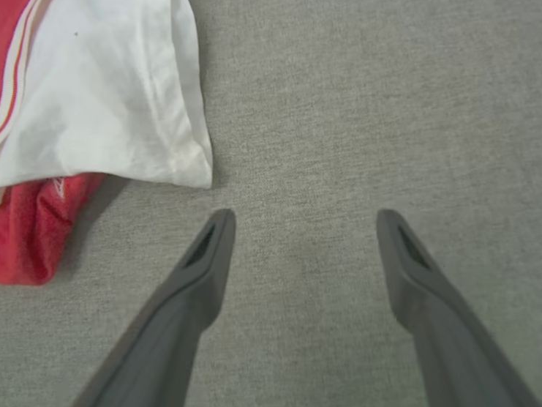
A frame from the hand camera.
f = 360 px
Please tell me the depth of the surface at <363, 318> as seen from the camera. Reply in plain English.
Around 14.9 cm.

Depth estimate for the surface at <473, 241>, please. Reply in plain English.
About 14.5 cm.

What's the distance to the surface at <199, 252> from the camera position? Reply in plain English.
Somewhere near 9.2 cm.

